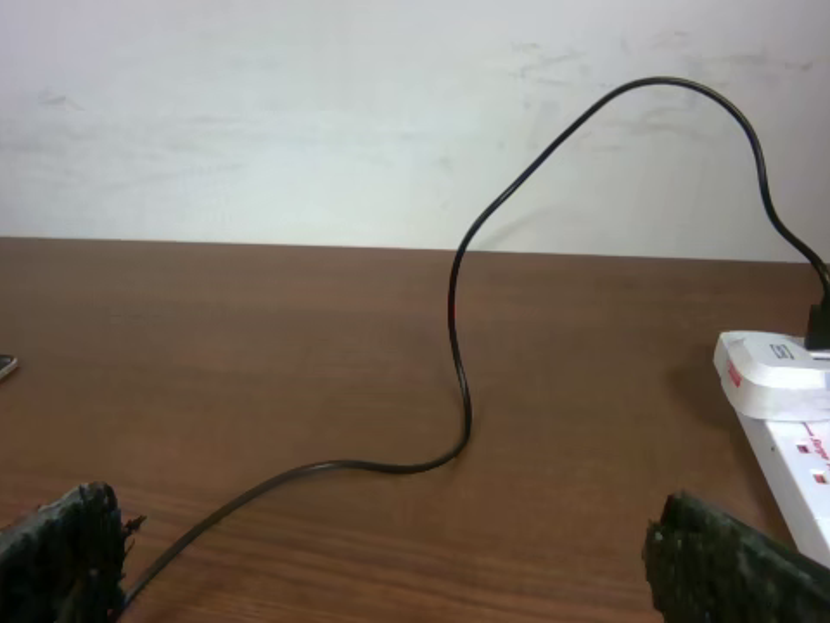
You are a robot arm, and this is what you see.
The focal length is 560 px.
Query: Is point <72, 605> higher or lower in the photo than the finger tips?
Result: In the photo, point <72, 605> appears lower than the finger tips.
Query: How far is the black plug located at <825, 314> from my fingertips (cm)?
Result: Something like 32.5cm.
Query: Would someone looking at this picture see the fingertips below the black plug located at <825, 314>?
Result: Yes.
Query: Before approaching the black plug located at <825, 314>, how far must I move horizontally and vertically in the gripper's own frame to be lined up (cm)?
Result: It's 24.0cm to the right and 6.0cm down in the gripper's frame.
